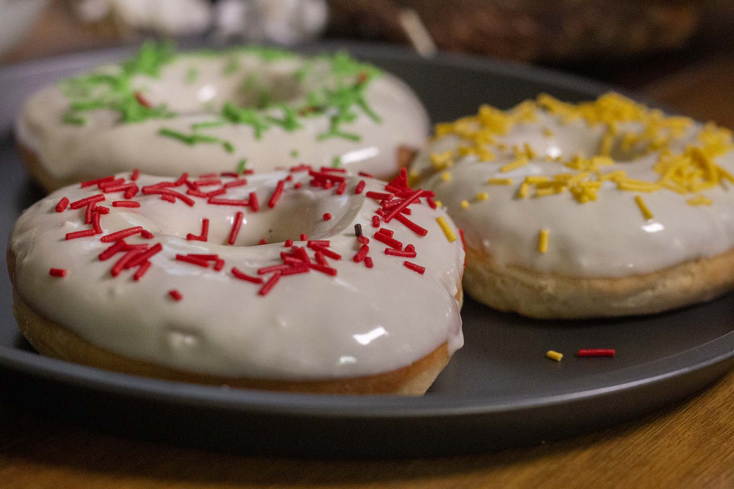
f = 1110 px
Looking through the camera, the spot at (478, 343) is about 23.8 cm away.
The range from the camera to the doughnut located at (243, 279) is 20.2 cm.
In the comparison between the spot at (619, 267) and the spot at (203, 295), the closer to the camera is the spot at (203, 295).
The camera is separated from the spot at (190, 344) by 19.4 cm.
